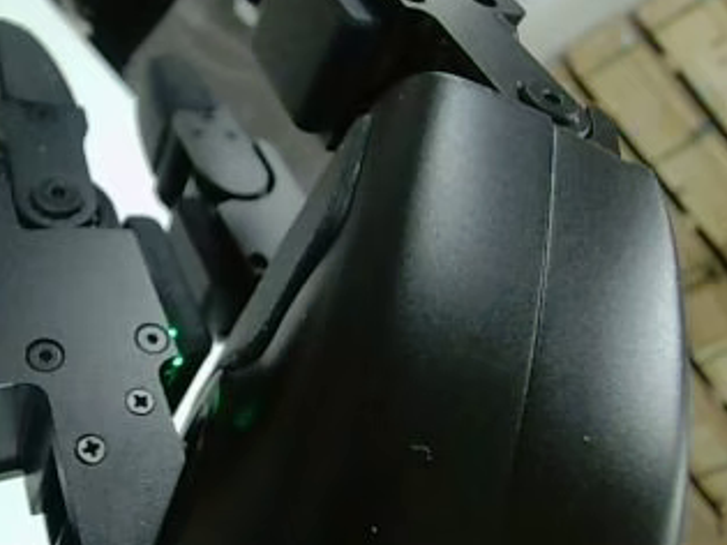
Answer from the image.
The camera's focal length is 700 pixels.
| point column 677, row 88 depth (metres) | 2.953 |
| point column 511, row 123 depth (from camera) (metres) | 0.081 |
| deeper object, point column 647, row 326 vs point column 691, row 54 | point column 691, row 54 |
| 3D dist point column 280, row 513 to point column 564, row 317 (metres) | 0.032 |
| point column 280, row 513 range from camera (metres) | 0.058 |
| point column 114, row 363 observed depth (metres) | 0.078 |
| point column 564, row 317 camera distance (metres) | 0.070 |
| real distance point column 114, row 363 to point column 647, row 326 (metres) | 0.055 |
